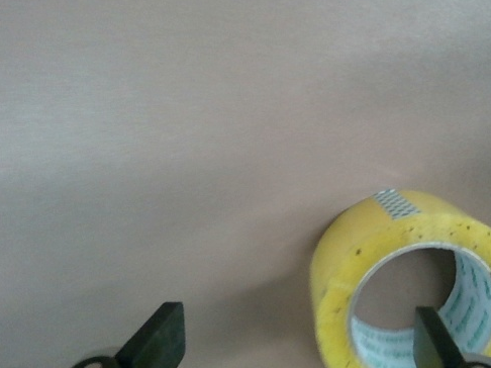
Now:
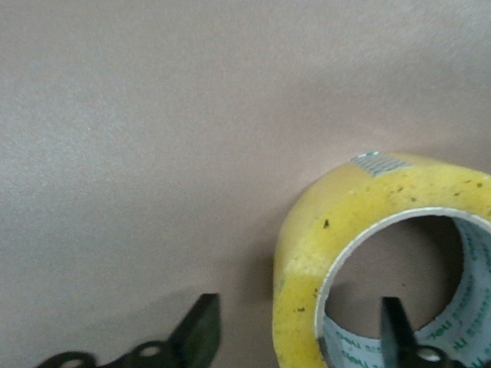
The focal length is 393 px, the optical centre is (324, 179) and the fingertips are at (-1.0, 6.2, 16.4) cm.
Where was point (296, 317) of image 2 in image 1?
[332, 316]
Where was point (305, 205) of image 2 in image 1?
[339, 232]
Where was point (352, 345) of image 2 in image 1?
[367, 335]
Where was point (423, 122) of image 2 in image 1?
[430, 168]
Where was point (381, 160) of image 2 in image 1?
[397, 201]
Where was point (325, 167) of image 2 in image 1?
[353, 200]
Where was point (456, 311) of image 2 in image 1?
[448, 313]
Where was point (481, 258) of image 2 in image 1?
[468, 274]
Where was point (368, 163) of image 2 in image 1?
[387, 203]
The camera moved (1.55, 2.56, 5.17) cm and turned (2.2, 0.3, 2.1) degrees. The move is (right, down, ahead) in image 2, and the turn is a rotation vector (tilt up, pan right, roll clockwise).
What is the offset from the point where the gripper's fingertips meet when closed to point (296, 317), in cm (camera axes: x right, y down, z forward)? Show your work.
Match in image 1: (332, 316)
Lens distortion: small
Without the rotation = (332, 316) rotated by (-2.2, -0.3, -2.1) degrees = (335, 333)
Parallax in x = 335 - 296 = 39 px
Pixels from centre = 335 - 324 = 11 px
Depth = (focal length · move right - pixels from centre · move ahead) / parallax = (393 · 1.55 - 11 · 5.17) / 39 = (609.15 - 56.87) / 39 = 552.28 / 39 = 14.2 cm
Right of the camera = (x - centre x) · depth / focal length = (296 - 324) · 14.2 / 393 = -1.0 cm
Down from the camera = (y - centre y) · depth / focal length = (317 - 179) · 14.2 / 393 = 5.0 cm
Offset = (right, down, depth) - fingertips = (-1.0, 5.0, 14.2) - (-1.0, 6.2, 16.4) = (0.0, -1.2, -2.2) cm
Would the fingertips close on that exact spot? maybe
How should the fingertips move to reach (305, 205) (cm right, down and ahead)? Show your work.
Match in image 1: (339, 232)
Lens distortion: small
Without the rotation = (339, 232) rotated by (-2.2, -0.3, -2.1) degrees = (339, 247)
Parallax in y = 247 - 205 = 42 px
Pixels from centre = 247 - 179 = 68 px
Depth = (focal length · move down - pixels from centre · move ahead) / parallax = (393 · 2.56 - 68 · 5.17) / 42 = (1006.08 - 351.56) / 42 = 654.52 / 42 = 15.6 cm
Right of the camera = (x - centre x) · depth / focal length = (305 - 324) · 15.6 / 393 = -0.8 cm
Down from the camera = (y - centre y) · depth / focal length = (205 - 179) · 15.6 / 393 = 1.0 cm
Offset = (right, down, depth) - fingertips = (-0.8, 1.0, 15.6) - (-1.0, 6.2, 16.4) = (0.2, -5.2, -0.8) cm
Would the fingertips close on that exact spot? no
